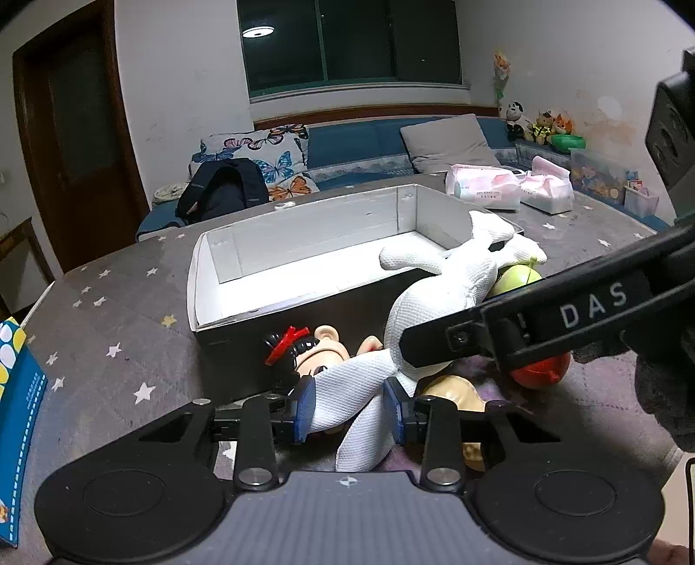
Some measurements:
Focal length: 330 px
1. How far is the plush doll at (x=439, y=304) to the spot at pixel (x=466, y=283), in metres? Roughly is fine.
0.03 m
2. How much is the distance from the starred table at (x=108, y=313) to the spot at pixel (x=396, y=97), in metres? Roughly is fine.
2.75 m
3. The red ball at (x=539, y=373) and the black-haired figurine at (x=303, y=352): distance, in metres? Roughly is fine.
0.15 m
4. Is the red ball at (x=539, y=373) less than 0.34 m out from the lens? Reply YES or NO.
YES
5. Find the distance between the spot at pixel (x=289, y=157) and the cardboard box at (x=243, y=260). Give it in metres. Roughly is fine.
1.43 m
